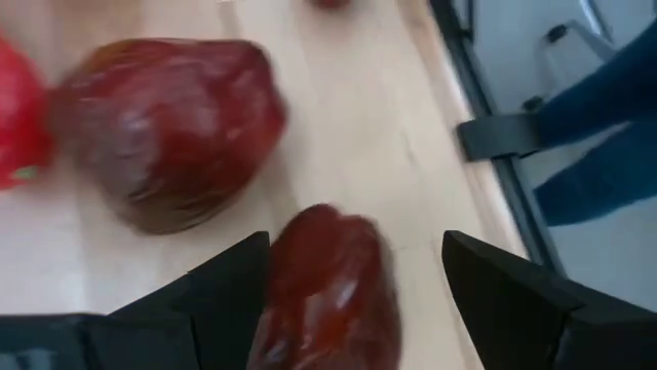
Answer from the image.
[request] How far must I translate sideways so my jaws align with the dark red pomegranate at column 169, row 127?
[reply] left 6.6 centimetres
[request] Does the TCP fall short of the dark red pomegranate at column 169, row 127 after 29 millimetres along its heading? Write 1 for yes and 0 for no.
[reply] 0
